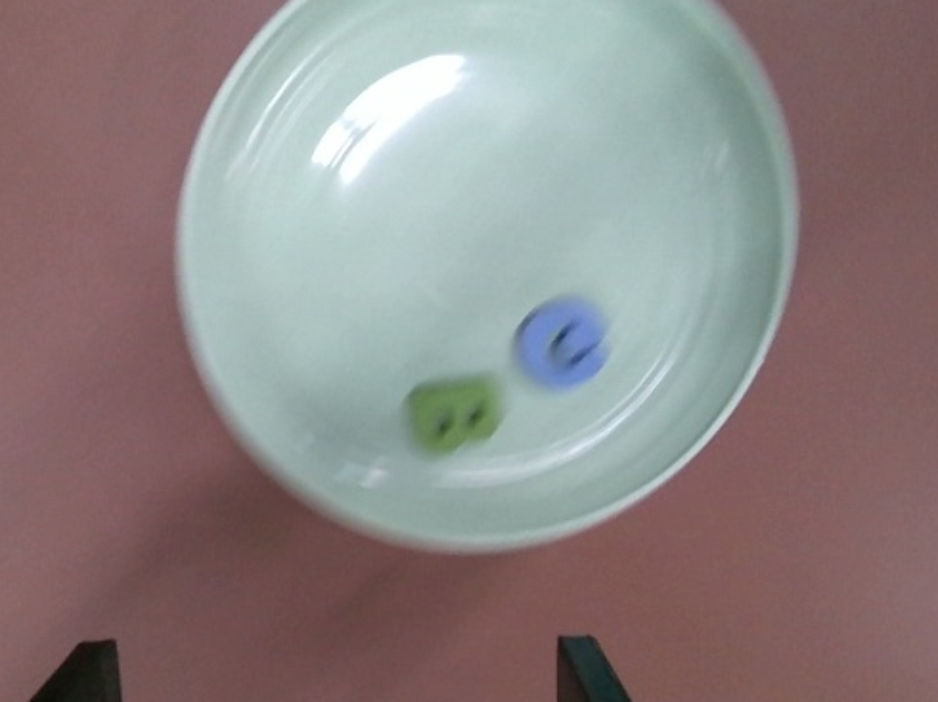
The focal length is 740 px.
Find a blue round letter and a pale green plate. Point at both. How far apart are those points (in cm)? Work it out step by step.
Blue round letter: at (561, 339), depth ≈ 26.0 cm
Pale green plate: at (267, 148), depth ≈ 24.1 cm
Difference in the image plane ≈ 11.8 cm
Depth difference = 26.0 - 24.1 = 1.9 cm
Straight-line distance = √(difference in the image plane² + depth difference²) = √(11.8² + 1.9²) = 12.0 cm
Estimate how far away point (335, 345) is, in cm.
26.2
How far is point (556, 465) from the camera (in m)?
0.272
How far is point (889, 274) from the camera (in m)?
0.271
